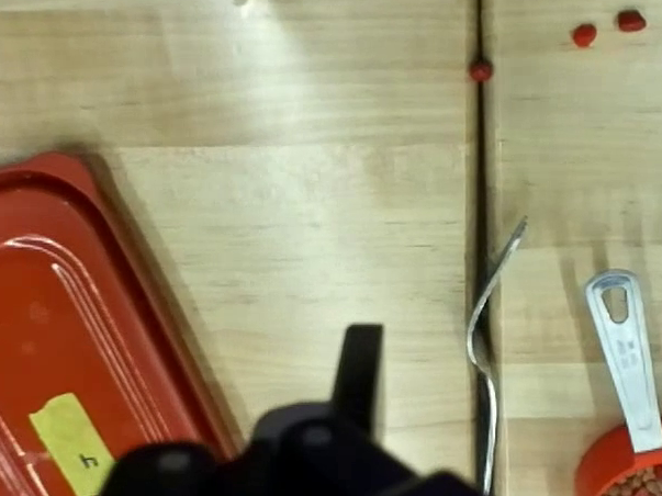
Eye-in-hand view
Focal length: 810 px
Along the camera's viewing axis, the red lid at pixel x=15, y=323 is 36 centimetres out.
The picture puts the yellow label at pixel x=70, y=439 at a depth of 37 centimetres.
The z-distance from the camera to the spot at pixel x=65, y=278 is 35 centimetres.
The range from the camera to the spot at pixel x=36, y=133 is 34 centimetres.
